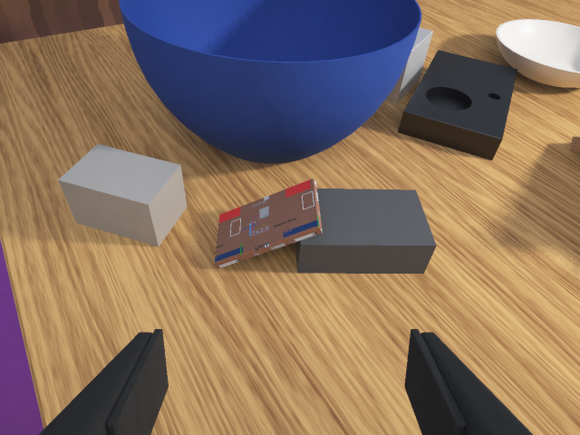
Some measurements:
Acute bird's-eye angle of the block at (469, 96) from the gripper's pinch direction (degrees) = 64
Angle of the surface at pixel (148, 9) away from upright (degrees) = 6
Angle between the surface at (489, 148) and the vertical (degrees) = 0
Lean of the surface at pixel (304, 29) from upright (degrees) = 23
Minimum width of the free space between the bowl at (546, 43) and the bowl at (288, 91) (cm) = 18.5
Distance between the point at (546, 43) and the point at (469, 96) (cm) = 22.4
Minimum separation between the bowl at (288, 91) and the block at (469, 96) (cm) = 3.5
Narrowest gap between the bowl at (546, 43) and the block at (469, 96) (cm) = 0.9
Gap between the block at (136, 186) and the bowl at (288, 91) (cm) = 3.2
